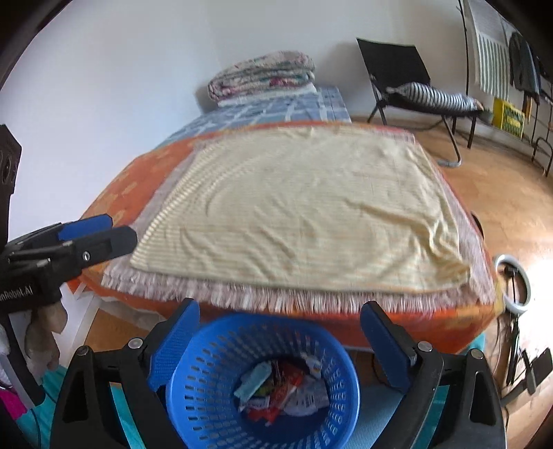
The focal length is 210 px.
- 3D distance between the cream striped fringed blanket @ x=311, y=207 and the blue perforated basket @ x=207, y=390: 362 millimetres
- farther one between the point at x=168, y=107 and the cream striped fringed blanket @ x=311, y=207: the point at x=168, y=107
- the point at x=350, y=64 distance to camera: 1245 millimetres
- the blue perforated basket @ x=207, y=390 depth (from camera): 292 millimetres
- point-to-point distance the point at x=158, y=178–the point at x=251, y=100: 1050 millimetres
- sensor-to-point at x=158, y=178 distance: 548 millimetres
